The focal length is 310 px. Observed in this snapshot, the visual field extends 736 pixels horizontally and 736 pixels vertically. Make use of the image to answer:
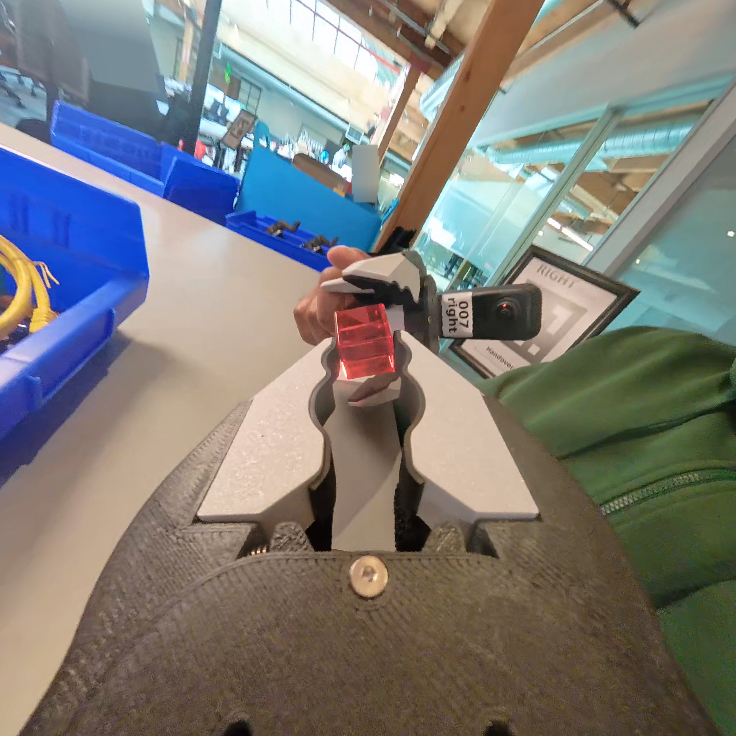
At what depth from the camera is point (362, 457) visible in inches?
10.87

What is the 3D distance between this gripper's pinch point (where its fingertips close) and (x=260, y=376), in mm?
184

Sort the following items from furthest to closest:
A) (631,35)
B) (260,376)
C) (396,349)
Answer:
(631,35) > (260,376) > (396,349)

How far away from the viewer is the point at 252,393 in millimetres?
276

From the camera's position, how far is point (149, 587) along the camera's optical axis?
5.3cm

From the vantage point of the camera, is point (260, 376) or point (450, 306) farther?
point (260, 376)

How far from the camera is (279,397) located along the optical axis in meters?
0.094

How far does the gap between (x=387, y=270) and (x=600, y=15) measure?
466.6 centimetres

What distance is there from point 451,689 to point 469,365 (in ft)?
2.540

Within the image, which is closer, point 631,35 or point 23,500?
point 23,500

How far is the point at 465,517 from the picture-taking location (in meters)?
0.063

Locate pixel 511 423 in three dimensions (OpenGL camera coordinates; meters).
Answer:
(0.040, -0.015, -0.085)

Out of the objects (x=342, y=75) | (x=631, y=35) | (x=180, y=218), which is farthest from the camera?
(x=342, y=75)

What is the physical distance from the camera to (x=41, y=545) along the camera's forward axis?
5.41 inches

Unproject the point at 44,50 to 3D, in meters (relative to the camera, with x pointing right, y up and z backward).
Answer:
(-1.378, 1.354, -1.316)

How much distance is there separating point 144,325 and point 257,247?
0.379 metres

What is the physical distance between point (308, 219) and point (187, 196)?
0.979ft

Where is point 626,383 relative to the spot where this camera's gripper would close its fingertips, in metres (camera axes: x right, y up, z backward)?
(0.271, -0.032, -0.172)

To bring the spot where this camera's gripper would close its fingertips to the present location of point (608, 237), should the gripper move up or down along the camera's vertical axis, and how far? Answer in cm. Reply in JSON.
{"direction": "up", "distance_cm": 80.4}

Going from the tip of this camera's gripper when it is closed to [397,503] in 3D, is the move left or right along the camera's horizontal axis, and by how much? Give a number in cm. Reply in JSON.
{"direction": "right", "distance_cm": 2.3}

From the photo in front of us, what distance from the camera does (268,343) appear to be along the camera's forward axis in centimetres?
35.3

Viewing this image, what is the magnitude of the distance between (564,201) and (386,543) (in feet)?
11.961

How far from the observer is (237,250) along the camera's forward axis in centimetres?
54.4

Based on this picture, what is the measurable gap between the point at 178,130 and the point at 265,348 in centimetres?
226.6

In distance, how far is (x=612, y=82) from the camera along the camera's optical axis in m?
2.428

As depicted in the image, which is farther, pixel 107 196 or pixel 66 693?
pixel 107 196

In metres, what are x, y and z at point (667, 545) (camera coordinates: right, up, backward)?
(0.198, -0.117, -0.204)
